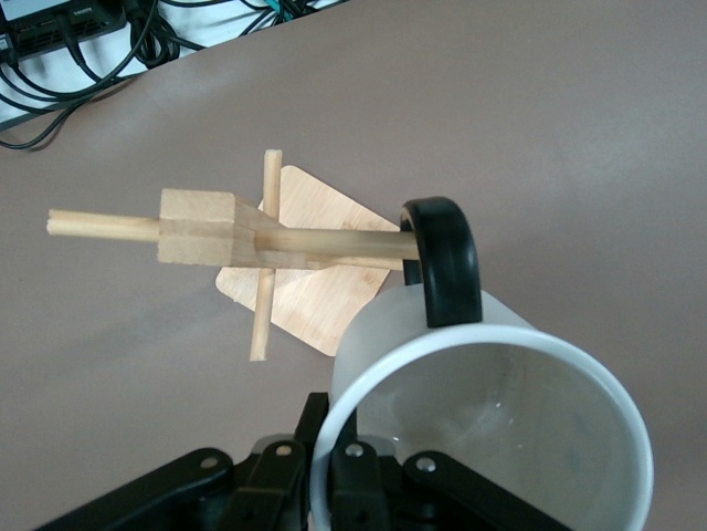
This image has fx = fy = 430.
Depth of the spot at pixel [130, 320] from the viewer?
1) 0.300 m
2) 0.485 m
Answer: 2
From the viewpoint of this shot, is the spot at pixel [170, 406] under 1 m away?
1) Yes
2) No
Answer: 1
